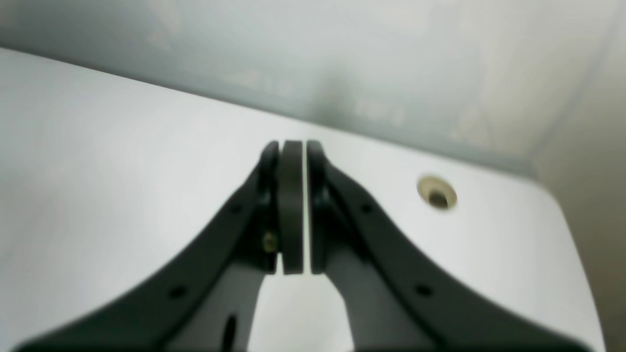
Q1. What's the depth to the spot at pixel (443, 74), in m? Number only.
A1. 0.530

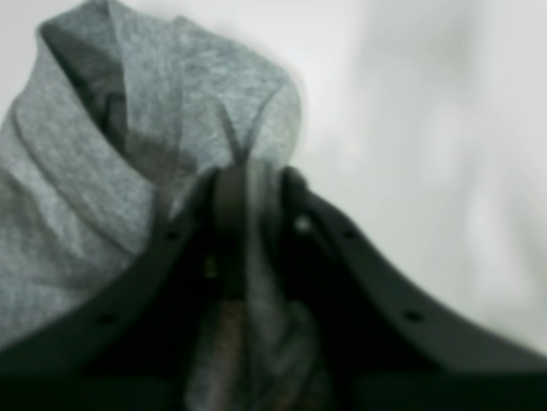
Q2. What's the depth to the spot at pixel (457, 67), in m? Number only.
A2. 0.125

